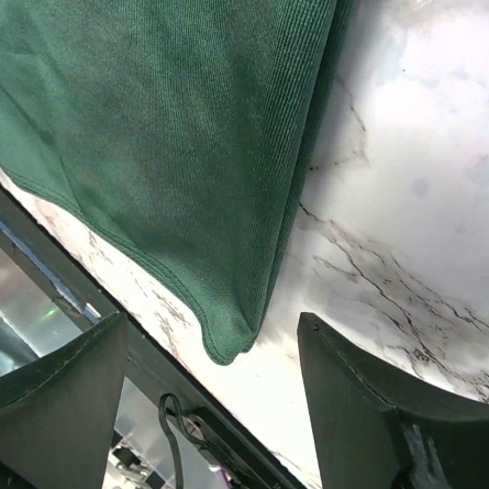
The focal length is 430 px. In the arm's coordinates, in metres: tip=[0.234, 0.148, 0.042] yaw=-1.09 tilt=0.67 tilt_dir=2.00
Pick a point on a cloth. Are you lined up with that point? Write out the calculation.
Cloth: at (162, 120)
Going straight down, the gripper lands at: (248, 285)
Error right in the image ≈ -0.038 m
Error up in the image ≈ 0.052 m
Image right, in the arm's axes = (cos(yaw), sin(yaw)) = (cos(-1.09), sin(-1.09)) = (0.462, -0.887)
Image up, in the arm's axes = (-sin(yaw), cos(yaw)) = (0.887, 0.462)
Move = error right · image right + error up · image up = -0.038 · (0.462, -0.887) + 0.052 · (0.887, 0.462) = (0.029, 0.058) m
Target = tip + move = (0.234, 0.148) + (0.029, 0.058) = (0.263, 0.206) m
Distance to move = √(0.029² + 0.058²) = 0.065 m
Lined up (within 0.02 m)? 0.065 ≥ 0.02, so no
